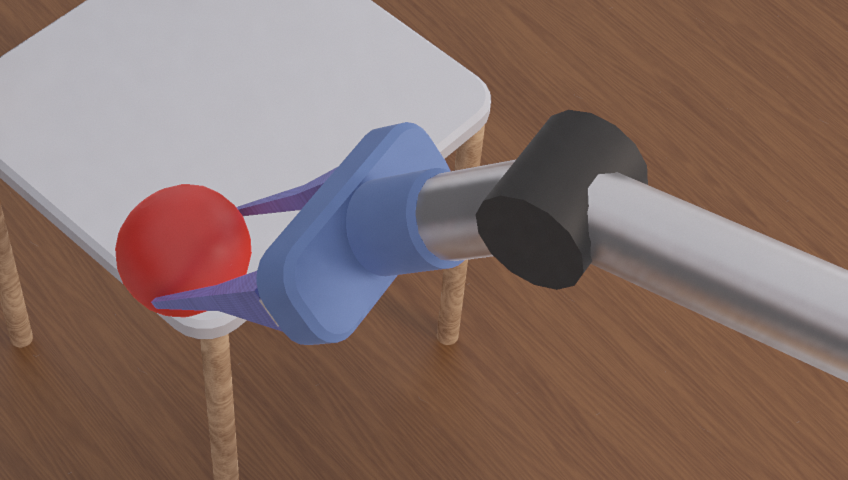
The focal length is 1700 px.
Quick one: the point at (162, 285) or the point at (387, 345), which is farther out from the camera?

The farther one is the point at (387, 345).

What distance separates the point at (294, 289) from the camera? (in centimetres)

The point at (294, 289) sits about 77.8 cm away.

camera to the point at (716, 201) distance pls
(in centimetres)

Somewhere near 233.3 cm.

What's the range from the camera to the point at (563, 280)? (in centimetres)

It's 72.6 cm away.

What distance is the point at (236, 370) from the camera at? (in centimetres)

Maybe 213.3 cm.

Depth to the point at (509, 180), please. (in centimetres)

Roughly 71.7 cm.

